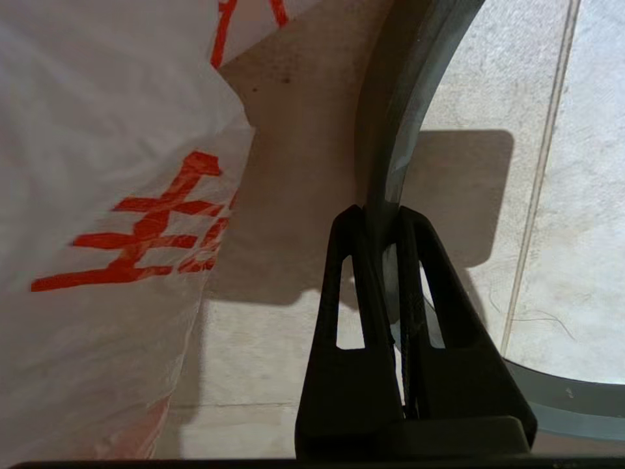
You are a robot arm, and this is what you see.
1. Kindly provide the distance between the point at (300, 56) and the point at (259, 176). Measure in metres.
0.045 metres
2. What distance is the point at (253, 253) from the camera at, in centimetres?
17.6 centimetres
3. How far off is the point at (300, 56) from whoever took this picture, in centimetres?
12.9 centimetres
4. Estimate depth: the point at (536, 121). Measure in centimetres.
13.8 centimetres
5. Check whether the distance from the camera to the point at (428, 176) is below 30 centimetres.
Yes
